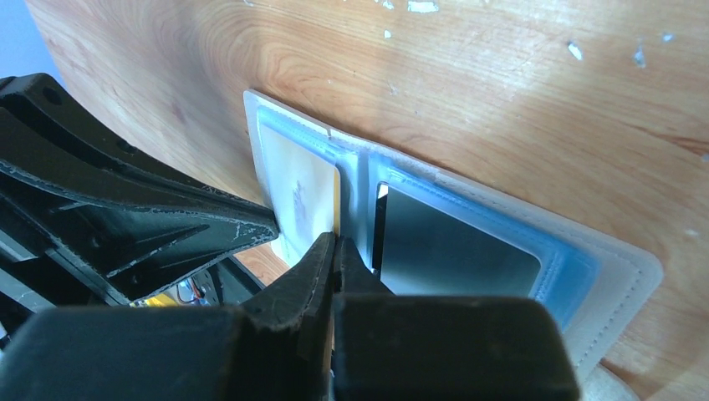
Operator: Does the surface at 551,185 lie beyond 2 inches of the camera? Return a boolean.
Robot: True
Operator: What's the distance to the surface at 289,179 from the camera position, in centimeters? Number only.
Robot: 16
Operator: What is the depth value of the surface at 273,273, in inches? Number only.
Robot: 10
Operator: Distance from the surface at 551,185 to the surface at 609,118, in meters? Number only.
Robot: 0.02
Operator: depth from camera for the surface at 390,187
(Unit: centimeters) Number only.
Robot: 12
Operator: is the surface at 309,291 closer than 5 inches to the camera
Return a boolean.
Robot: True
